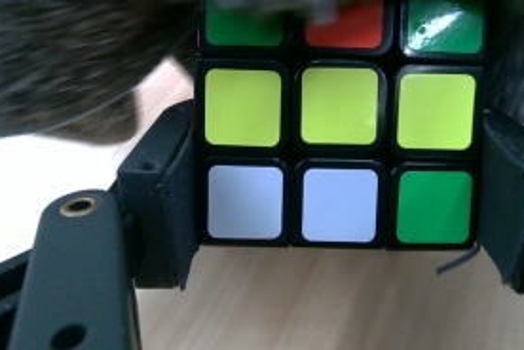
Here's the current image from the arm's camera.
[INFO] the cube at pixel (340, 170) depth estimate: 85 mm
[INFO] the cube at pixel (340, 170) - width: 58 mm
